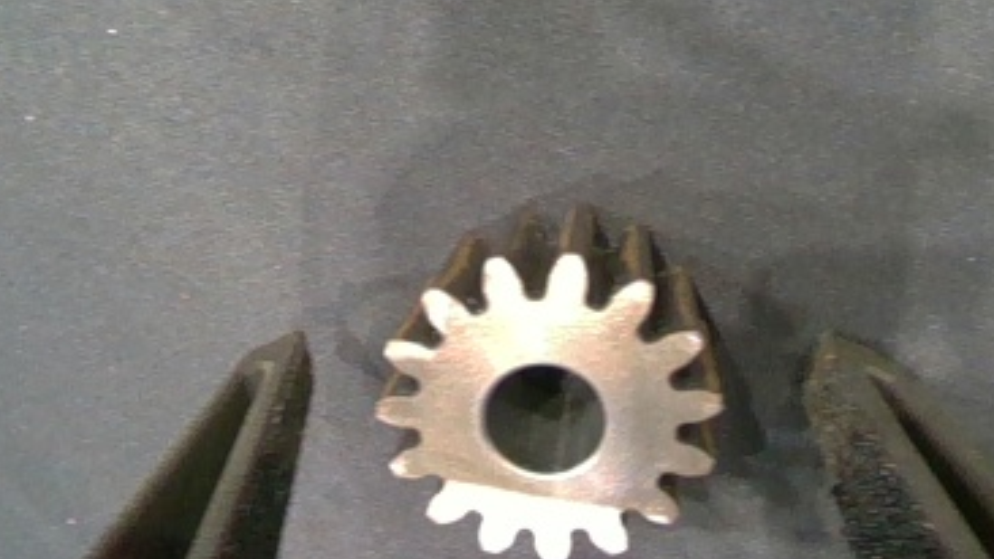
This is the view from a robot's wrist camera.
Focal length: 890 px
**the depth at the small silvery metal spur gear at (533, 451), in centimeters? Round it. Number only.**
11

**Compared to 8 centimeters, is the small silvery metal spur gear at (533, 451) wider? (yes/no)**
No.

